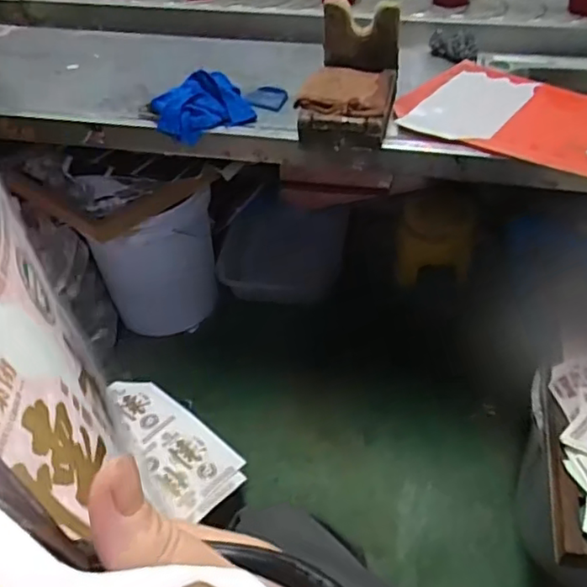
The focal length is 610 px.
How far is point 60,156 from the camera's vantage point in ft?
4.442

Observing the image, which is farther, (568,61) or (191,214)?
(191,214)

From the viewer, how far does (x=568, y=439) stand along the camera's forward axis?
31.12 inches

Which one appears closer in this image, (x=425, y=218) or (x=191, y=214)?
(x=191, y=214)

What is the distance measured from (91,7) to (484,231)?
3.387ft

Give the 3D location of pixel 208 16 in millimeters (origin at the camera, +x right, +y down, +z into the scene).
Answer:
(-178, -585, 1284)

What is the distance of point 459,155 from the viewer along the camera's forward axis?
2.669ft

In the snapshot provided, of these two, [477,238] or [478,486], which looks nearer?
[478,486]

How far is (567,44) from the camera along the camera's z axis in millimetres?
1068

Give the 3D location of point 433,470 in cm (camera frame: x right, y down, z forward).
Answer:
(29.6, 37.3, 129.3)

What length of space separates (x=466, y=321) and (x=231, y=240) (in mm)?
661

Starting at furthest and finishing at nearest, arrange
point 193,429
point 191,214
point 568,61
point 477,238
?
point 477,238 > point 191,214 > point 193,429 > point 568,61

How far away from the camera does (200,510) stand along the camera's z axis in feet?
3.630

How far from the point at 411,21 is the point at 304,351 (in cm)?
77.7

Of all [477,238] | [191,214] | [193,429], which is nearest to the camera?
[193,429]

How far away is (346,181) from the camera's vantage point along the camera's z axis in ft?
5.383

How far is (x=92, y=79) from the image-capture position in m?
1.074

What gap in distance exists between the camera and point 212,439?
3.914 ft

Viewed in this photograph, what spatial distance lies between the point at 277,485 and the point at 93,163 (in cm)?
77.1

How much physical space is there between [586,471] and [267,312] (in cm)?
99.6

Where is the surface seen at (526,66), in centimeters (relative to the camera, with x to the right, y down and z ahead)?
(40.7, -39.9, 104.2)

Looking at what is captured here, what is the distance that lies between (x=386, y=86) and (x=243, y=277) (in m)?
0.881

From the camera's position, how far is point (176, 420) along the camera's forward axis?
1.220 metres
